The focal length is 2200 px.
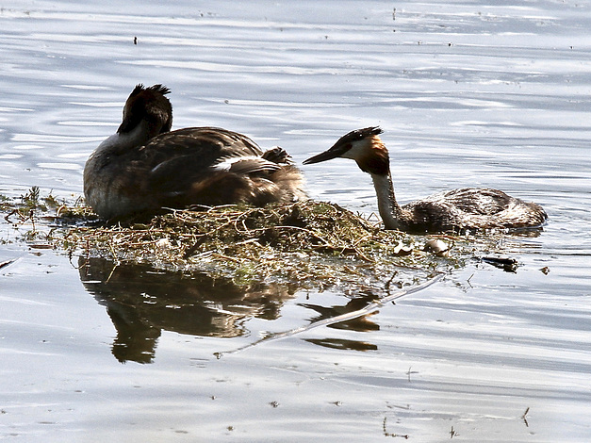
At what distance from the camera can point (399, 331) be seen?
12852 mm

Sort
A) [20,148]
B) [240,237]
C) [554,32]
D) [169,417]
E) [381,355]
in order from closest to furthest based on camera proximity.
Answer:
1. [169,417]
2. [381,355]
3. [240,237]
4. [20,148]
5. [554,32]

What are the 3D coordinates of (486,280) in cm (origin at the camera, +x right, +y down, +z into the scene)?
(135, 42, 1552)

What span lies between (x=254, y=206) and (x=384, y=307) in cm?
508

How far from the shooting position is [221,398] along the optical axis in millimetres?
10469

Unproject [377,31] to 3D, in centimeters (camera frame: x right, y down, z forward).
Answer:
(172, -398, 4603)

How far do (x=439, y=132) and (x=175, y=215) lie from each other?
11544 millimetres

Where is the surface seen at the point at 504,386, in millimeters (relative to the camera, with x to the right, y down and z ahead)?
(1055, 834, 11071)

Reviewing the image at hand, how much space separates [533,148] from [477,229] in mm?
7914

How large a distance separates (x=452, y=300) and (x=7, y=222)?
211 inches

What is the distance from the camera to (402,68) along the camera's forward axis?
3747 centimetres

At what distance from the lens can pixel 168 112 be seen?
66.2 ft

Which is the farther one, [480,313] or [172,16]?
[172,16]

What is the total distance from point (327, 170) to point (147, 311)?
468 inches

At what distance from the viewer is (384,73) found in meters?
36.6

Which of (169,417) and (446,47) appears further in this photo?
(446,47)

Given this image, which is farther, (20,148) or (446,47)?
(446,47)

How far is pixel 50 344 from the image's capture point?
1195 centimetres

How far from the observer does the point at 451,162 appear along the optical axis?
26032 millimetres

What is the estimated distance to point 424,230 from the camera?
64.0ft

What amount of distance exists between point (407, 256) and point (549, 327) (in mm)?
3425

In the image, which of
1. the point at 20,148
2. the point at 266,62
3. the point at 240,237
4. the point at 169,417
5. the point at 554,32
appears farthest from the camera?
the point at 554,32
